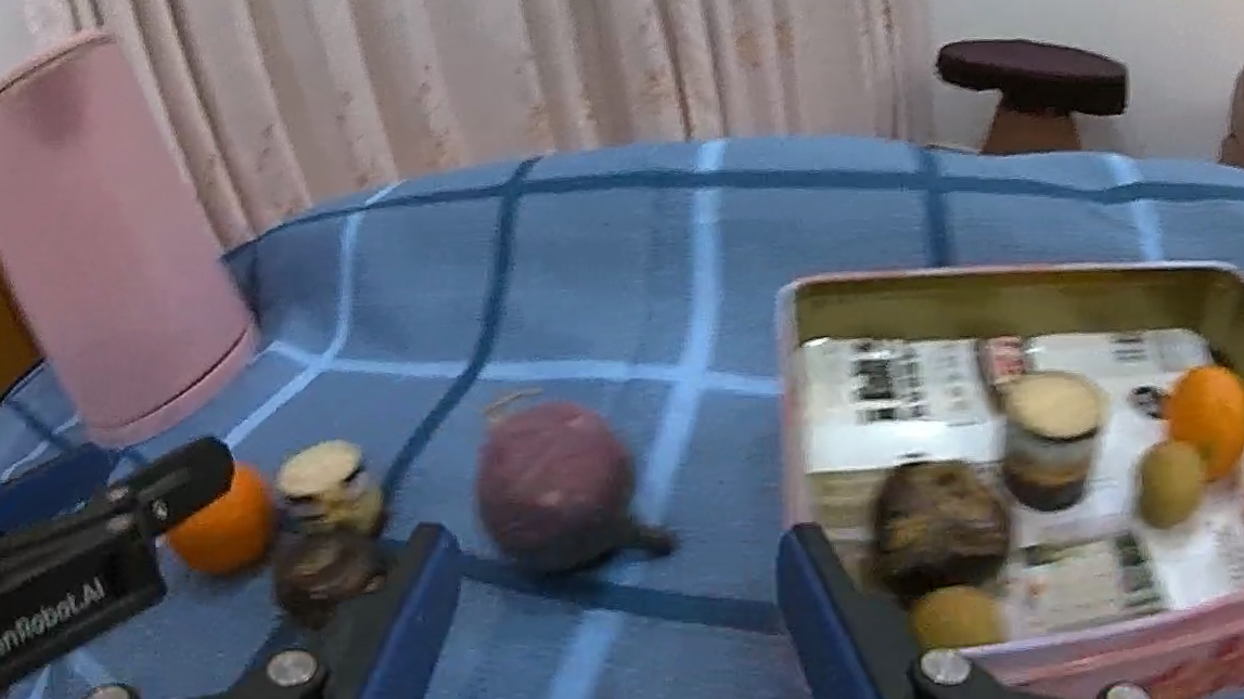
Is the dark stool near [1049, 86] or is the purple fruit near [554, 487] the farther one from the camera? the dark stool
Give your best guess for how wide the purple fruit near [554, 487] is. about 4.5 cm
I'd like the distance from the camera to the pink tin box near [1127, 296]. about 20.1 cm
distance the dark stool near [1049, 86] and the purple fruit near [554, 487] about 192.0 cm
